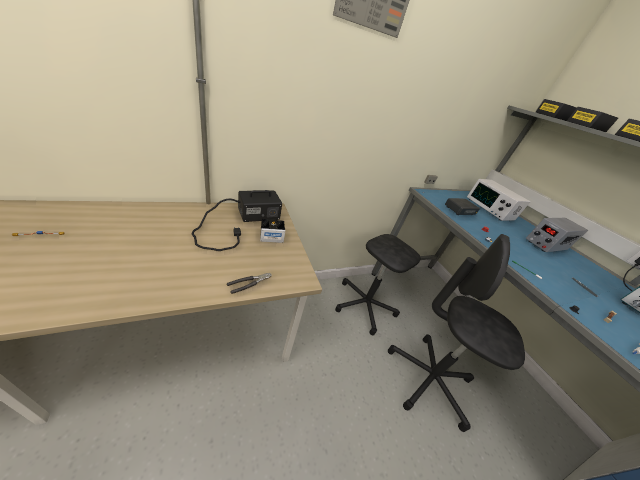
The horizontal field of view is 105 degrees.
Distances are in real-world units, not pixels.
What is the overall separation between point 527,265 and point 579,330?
35.5 centimetres

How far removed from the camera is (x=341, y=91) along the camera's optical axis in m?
1.193

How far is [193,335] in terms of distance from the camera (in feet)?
4.868

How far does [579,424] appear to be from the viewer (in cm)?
156.7

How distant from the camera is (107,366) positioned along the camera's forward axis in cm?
126.5

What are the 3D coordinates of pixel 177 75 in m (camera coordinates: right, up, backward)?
(-0.554, 0.640, -0.951)

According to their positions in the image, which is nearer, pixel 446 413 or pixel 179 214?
pixel 179 214

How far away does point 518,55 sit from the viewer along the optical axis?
4.570 ft

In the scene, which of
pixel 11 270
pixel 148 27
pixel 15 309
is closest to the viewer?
pixel 15 309

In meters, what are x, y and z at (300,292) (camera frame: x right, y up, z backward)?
(-0.078, -0.210, -0.977)

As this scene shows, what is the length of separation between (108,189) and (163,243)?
0.415 metres

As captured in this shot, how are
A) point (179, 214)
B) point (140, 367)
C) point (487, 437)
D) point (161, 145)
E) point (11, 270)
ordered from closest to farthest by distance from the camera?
point (11, 270) → point (161, 145) → point (179, 214) → point (140, 367) → point (487, 437)

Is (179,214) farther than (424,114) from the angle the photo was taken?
No

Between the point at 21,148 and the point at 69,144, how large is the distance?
0.494 feet

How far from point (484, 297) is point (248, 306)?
4.601 ft

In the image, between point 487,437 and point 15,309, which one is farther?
point 487,437

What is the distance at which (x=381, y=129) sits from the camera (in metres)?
1.396

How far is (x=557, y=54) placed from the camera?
4.846 feet

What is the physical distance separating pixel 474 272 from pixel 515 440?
1.142m

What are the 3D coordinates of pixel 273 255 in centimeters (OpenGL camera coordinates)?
(-21.1, -7.0, -110.7)

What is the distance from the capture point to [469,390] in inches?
62.92

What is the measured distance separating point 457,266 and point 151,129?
2495mm

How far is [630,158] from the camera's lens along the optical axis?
4.376ft
